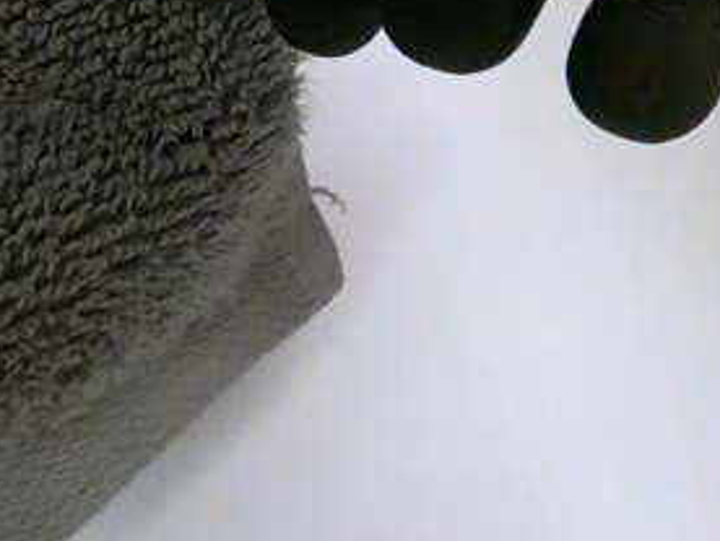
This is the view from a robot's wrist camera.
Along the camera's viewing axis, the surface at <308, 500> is 23.4cm out.
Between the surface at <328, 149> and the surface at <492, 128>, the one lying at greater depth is the surface at <492, 128>.
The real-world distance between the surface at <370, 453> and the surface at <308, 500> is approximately 2.6cm.
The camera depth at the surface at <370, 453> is 25.4cm.
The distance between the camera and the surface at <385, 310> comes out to 27.9cm.
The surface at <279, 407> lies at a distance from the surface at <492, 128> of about 16.1cm.
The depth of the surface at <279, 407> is 23.9cm.
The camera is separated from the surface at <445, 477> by 27.1cm.
